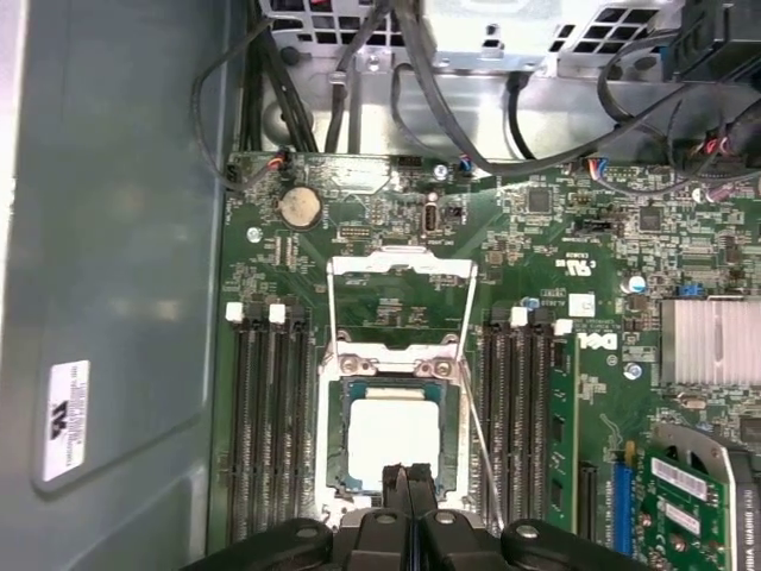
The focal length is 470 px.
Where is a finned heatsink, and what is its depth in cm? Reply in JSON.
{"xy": [708, 338], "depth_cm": 22.8}
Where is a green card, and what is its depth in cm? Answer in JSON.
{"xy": [696, 499], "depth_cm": 18.0}
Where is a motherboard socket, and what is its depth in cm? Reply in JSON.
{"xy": [333, 411], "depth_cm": 23.5}
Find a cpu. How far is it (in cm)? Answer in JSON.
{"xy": [385, 438], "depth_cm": 22.7}
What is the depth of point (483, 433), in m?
0.234
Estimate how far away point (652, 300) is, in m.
0.240
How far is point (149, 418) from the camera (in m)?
0.175
